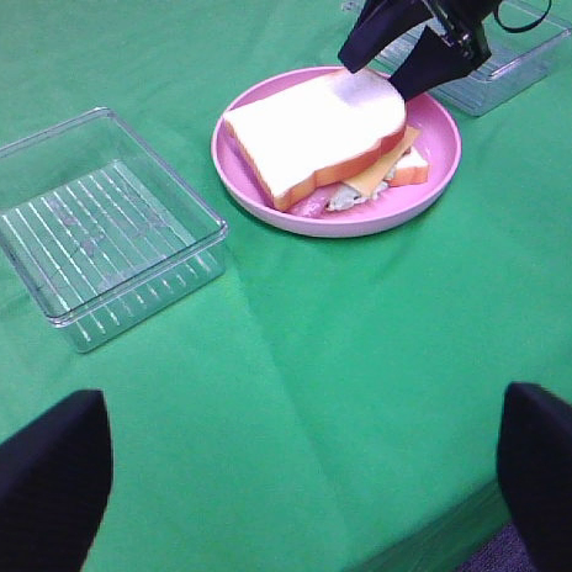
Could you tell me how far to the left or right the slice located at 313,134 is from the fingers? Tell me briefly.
Roughly 0.6 in to the right.

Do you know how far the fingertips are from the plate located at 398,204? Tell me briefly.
15.7 in.

